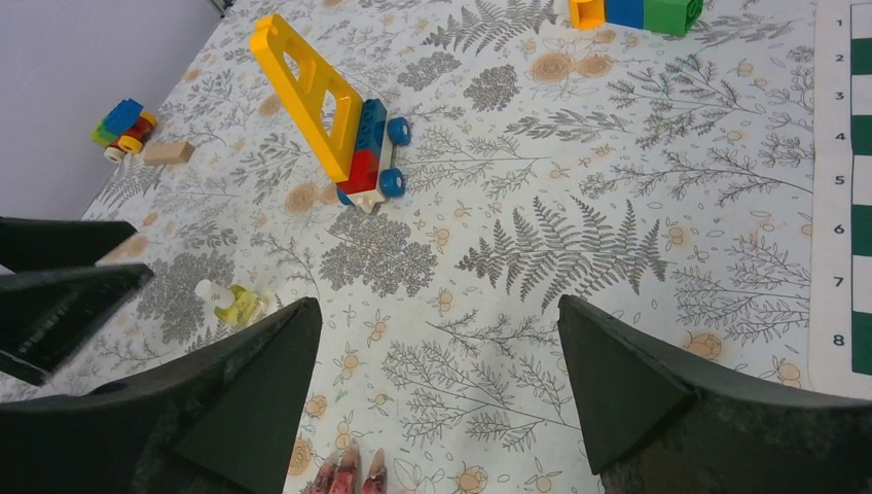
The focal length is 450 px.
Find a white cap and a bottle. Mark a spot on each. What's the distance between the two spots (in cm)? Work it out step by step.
White cap: at (210, 290), depth ~ 38.3 cm
Bottle: at (241, 306), depth ~ 40.2 cm
Gap in the image plane ~ 2.4 cm
Depth gap = 40.2 - 38.3 = 1.9 cm
Distance = sqrt(gap in the image plane**2 + depth gap**2) = sqrt(2.4**2 + 1.9**2) = 3.1 cm
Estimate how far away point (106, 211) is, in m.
0.605
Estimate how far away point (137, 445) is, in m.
0.061
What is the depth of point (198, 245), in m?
0.501
